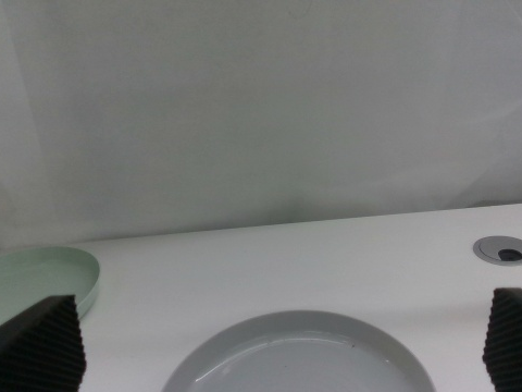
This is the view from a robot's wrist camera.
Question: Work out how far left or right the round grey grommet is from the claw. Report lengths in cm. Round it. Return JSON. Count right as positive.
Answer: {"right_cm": 23}

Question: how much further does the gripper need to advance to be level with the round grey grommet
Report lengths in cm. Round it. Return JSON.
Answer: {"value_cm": 35}

